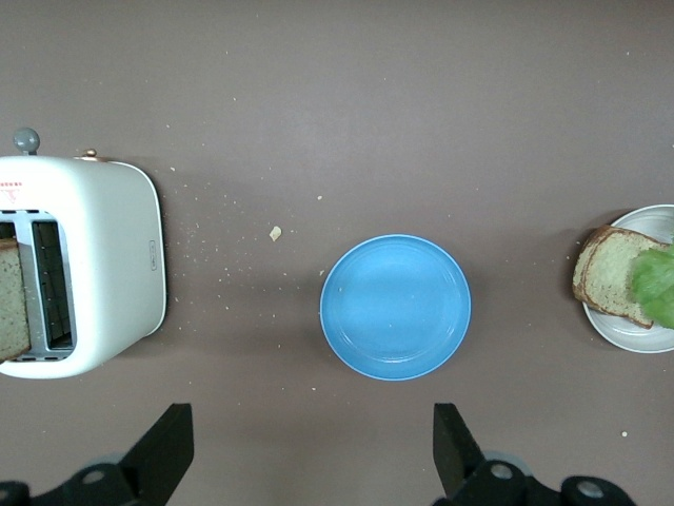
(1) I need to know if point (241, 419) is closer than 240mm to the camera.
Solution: Nope
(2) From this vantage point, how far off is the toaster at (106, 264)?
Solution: 409mm
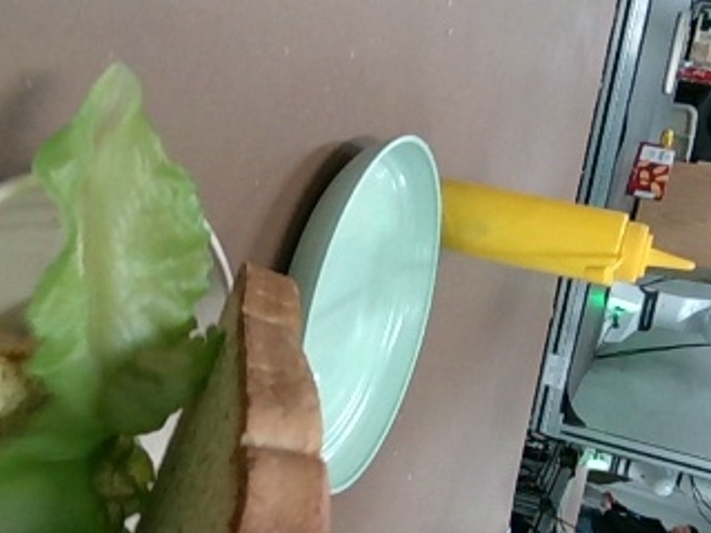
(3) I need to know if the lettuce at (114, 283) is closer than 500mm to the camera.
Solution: Yep
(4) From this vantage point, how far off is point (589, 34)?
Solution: 1166mm
